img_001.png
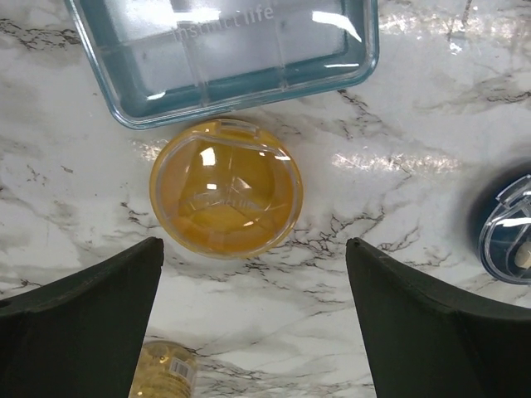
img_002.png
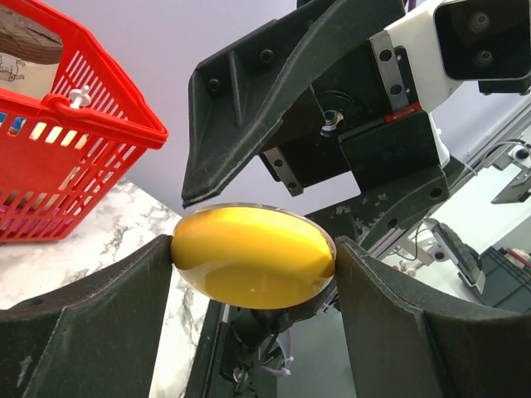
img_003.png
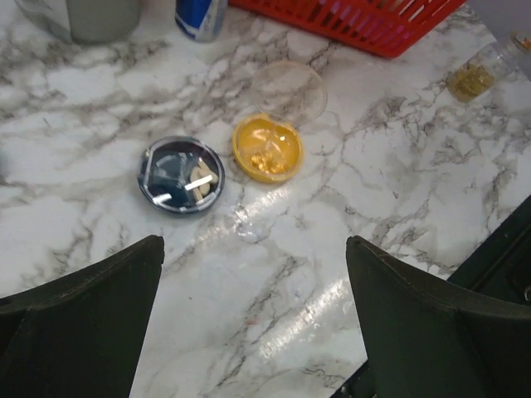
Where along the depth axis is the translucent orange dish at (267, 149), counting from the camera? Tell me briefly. Around 33.2 centimeters.
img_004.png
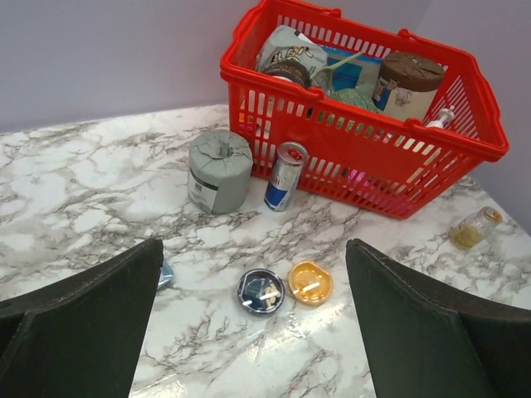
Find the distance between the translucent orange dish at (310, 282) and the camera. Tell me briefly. It's 53.9 centimeters away.
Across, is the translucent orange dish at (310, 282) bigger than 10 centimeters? Nope.
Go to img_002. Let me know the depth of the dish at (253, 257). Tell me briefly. Approximately 11.7 centimeters.
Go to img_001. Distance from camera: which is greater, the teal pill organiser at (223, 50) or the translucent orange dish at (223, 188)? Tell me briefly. My answer is the translucent orange dish.
